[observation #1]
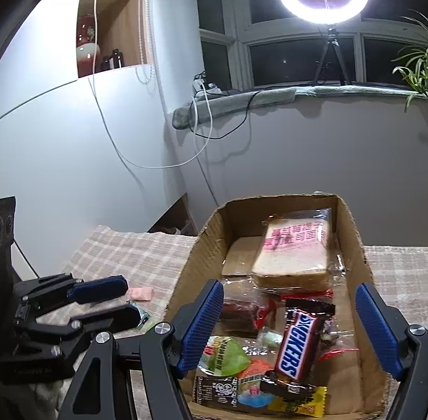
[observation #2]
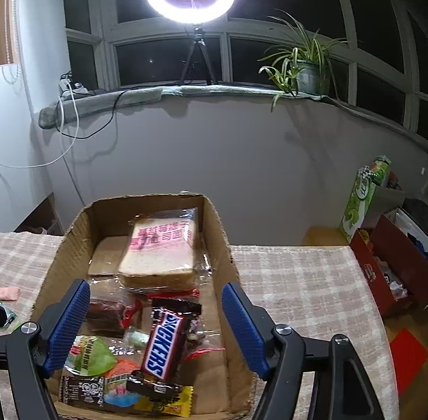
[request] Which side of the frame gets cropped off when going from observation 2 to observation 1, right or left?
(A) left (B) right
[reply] (B) right
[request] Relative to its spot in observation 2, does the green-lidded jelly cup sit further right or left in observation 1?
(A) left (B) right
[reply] (B) right
